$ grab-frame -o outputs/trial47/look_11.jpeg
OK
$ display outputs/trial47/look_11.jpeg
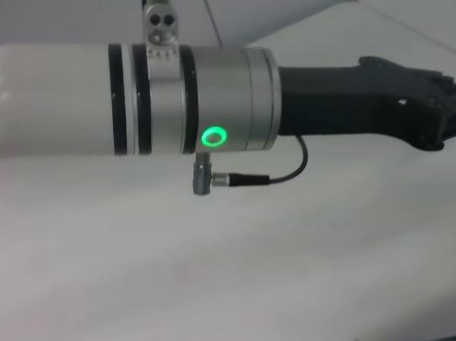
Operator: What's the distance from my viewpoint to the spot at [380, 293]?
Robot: 13.9 in
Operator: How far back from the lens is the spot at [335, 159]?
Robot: 18.3 in
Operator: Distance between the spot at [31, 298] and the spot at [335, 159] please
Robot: 11.8 in
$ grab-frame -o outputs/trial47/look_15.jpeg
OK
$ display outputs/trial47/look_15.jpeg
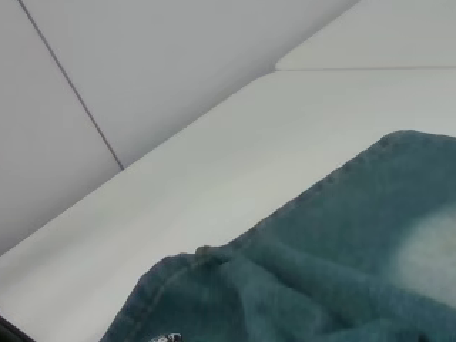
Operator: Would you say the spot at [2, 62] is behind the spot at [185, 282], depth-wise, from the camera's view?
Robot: yep
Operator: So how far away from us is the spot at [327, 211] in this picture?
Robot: 22.8 in
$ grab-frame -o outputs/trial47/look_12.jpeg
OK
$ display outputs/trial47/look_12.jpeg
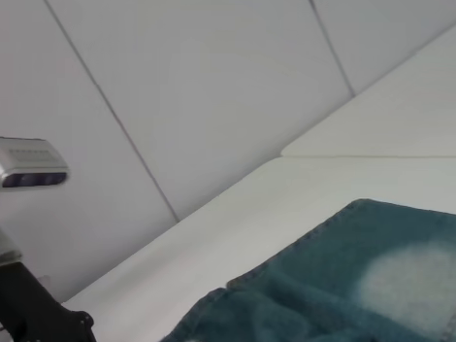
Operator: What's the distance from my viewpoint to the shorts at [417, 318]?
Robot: 16.7 in
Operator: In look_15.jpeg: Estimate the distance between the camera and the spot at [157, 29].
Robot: 35.3 in
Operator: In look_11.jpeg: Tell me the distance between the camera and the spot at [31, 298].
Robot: 17.8 in
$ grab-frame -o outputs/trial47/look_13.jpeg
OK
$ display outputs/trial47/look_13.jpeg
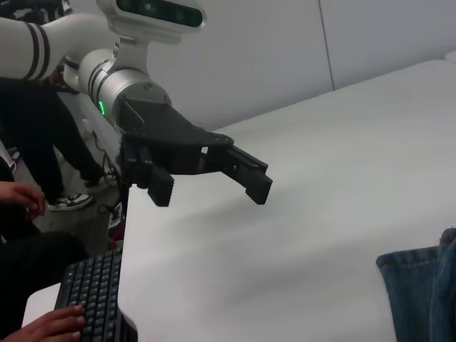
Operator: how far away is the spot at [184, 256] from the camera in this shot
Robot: 19.1 in
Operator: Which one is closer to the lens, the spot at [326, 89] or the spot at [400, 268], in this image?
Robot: the spot at [400, 268]
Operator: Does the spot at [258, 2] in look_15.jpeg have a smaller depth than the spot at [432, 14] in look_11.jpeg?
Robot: nope
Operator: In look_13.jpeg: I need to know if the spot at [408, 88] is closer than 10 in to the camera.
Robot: nope
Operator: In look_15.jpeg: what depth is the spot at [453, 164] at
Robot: 21.6 in
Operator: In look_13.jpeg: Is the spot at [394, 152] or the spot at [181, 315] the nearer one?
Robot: the spot at [181, 315]
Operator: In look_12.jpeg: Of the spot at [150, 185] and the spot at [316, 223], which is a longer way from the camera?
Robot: the spot at [150, 185]
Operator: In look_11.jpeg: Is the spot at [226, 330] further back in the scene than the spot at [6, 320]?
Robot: nope
